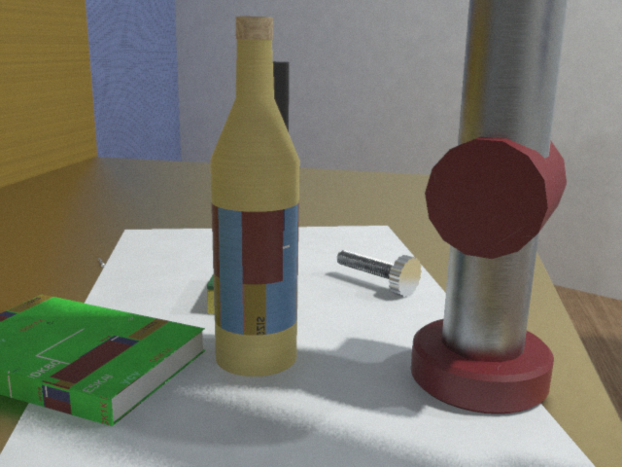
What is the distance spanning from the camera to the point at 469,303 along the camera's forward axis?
51.0 centimetres

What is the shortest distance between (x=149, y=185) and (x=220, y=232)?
80.1 centimetres

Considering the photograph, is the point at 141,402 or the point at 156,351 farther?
the point at 156,351

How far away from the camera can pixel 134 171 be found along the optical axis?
4.639ft

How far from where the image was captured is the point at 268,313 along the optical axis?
1.777 feet

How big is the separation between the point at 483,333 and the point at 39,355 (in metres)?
0.372

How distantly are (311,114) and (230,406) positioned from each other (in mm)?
3356

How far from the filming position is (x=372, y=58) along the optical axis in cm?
342.6

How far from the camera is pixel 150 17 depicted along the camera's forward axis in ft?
13.492

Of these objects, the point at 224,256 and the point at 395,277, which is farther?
the point at 395,277

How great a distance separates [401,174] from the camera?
1442mm

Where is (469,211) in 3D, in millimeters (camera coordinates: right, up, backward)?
(120, 16, -476)

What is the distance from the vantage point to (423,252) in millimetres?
901

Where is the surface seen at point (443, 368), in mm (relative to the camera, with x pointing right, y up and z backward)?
(107, -109, -512)

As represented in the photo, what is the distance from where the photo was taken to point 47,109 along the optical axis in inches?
54.04

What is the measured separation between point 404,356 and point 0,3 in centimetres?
106.5
